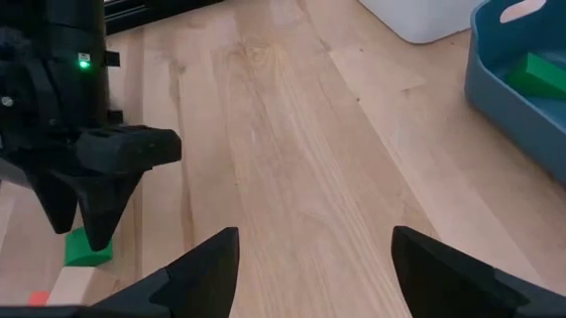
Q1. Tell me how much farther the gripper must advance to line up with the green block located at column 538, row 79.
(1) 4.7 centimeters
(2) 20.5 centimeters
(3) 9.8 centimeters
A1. (2) 20.5 centimeters

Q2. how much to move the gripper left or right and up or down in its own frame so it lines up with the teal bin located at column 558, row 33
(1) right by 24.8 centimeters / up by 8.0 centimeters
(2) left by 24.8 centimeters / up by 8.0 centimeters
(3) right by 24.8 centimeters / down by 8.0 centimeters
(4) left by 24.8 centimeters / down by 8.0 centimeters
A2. (1) right by 24.8 centimeters / up by 8.0 centimeters

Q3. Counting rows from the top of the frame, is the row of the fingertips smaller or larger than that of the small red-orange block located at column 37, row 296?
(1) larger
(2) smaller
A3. (2) smaller

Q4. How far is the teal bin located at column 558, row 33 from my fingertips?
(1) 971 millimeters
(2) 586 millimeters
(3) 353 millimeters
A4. (3) 353 millimeters

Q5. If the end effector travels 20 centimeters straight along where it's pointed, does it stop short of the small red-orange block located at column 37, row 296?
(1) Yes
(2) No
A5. (2) No

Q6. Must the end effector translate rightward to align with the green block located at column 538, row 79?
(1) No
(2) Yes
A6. (2) Yes

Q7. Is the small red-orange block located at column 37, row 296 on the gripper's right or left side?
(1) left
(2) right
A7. (1) left

